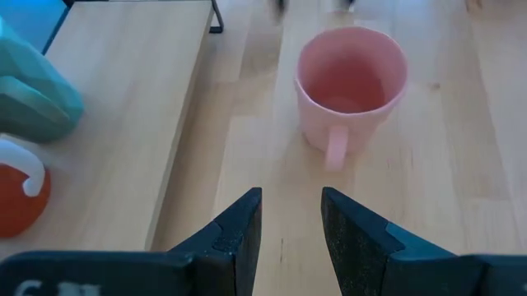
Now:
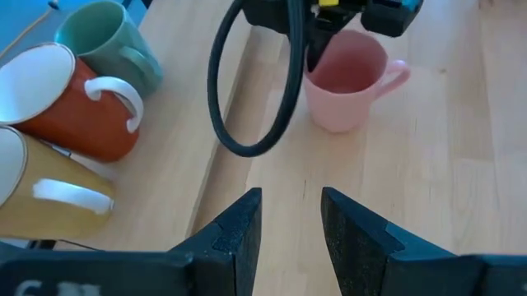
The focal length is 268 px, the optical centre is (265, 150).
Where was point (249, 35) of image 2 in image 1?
[199, 48]
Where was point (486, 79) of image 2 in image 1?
[486, 95]
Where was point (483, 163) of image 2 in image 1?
[498, 202]
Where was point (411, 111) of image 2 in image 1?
[405, 138]
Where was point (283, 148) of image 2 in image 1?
hidden
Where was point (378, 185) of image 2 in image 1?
hidden
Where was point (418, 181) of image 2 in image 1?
[423, 231]
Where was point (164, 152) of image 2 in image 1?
[86, 218]
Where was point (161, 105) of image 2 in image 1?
[83, 149]
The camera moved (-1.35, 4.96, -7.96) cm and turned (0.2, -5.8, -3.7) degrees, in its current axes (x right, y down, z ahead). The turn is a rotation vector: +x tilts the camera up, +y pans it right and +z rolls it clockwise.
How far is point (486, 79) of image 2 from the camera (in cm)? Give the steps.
Same point in image 1: (486, 95)
Lens distortion: small
Corrected for the turn = (486, 95) rotated by (-0.2, 5.8, 3.7) degrees = (539, 107)
Shift in x = 539 - 486 = 53 px
Pixels from centre = 539 - 265 = 274 px
Depth = (focal length * move right - pixels from centre * move ahead) / shift = (268 * (-1.35) - 274 * (-7.96)) / 53 = (-361.8 - (-2181.04)) / 53 = 1819.24 / 53 = 34.3 cm
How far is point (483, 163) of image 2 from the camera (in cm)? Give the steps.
Same point in image 1: (498, 202)
Lens distortion: small
Corrected for the turn = (498, 202) rotated by (-0.2, 5.8, 3.7) degrees = (546, 226)
Shift in x = 546 - 483 = 63 px
Pixels from centre = 546 - 265 = 281 px
Depth = (focal length * move right - pixels from centre * move ahead) / shift = (268 * (-1.35) - 281 * (-7.96)) / 63 = (-361.8 - (-2236.76)) / 63 = 1874.96 / 63 = 29.8 cm
